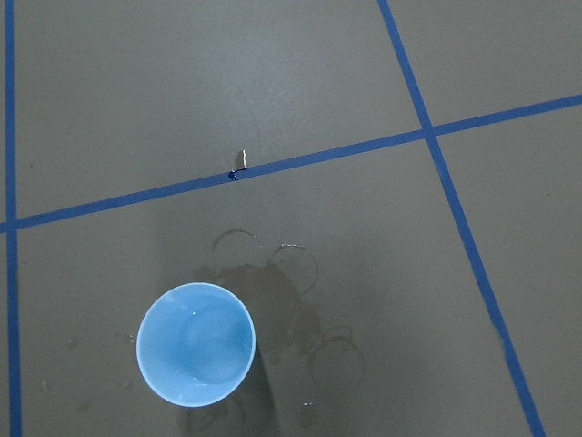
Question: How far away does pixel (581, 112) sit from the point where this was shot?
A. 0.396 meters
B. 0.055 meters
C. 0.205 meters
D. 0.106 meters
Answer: A

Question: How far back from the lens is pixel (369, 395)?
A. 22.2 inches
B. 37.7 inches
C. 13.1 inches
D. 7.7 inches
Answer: C

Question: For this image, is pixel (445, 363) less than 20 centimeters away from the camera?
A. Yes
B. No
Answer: B

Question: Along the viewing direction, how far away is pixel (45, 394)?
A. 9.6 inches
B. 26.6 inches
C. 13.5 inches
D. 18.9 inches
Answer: C

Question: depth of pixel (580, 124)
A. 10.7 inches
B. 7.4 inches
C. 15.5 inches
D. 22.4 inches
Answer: C

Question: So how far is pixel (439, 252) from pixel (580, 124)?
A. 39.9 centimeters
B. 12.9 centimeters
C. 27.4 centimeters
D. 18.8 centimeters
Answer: D

